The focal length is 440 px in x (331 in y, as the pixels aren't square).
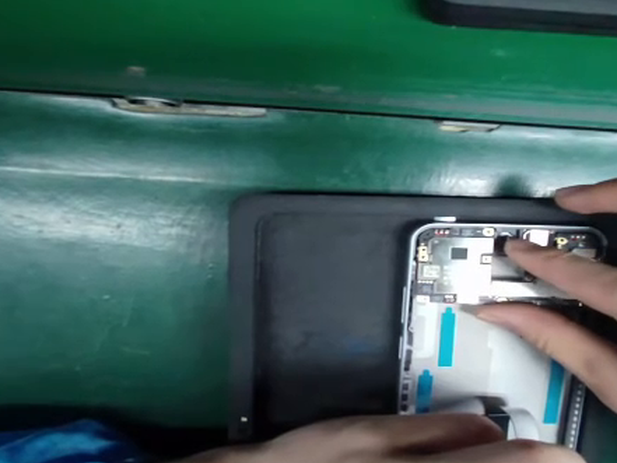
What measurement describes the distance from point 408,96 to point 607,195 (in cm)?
9.5

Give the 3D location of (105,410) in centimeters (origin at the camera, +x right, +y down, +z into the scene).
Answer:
(-9.6, 11.4, 21.2)

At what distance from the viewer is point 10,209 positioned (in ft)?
0.651

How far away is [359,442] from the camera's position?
14.1 cm

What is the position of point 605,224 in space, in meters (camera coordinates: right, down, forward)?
(0.115, -0.004, 0.163)

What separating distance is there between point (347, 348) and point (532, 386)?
8.2 centimetres

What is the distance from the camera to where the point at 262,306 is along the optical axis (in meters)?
0.186

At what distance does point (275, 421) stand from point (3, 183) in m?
0.183

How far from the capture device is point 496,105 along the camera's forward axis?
0.602ft

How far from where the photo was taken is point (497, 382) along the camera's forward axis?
0.598ft

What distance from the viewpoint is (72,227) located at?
0.199m

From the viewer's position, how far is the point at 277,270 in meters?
0.184

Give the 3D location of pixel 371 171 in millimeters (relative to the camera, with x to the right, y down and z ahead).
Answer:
(27, -34, 184)

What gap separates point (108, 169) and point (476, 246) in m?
0.158

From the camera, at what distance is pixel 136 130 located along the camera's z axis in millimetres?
185

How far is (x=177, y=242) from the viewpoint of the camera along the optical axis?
0.645 feet
